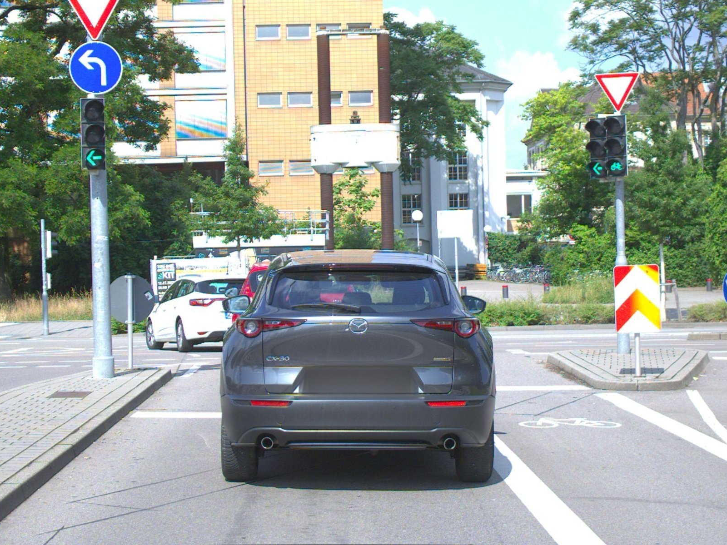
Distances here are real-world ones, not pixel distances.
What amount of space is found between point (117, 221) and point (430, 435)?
48.6 m

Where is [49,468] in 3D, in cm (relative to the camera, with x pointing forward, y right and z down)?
(1021, -206, 128)

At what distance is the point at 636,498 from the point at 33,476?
3823 millimetres

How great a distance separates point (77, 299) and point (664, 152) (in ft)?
80.6

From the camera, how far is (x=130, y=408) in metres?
14.2

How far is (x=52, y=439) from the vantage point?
11703mm

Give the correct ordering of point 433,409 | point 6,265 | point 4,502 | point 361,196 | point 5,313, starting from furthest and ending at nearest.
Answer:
point 361,196, point 6,265, point 5,313, point 433,409, point 4,502

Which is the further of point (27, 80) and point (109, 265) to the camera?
point (109, 265)

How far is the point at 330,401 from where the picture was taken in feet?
30.5

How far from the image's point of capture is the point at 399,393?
30.9 feet

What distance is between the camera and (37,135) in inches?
2227

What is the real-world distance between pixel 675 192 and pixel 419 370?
3474cm

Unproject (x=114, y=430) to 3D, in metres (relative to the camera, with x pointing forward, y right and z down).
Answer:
(12.87, -2.07, 1.30)

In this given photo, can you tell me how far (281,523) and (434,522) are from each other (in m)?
0.88

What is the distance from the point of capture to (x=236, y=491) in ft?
32.6

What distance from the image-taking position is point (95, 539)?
8250mm

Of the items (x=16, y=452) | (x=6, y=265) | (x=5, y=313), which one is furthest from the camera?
(x=6, y=265)

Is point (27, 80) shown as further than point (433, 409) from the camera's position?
Yes

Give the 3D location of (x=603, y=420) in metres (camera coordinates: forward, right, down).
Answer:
(14.39, 2.21, 1.35)

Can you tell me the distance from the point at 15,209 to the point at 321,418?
47.2 meters

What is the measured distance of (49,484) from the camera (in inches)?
388

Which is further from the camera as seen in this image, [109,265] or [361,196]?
[361,196]

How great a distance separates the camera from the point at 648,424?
14.0 meters
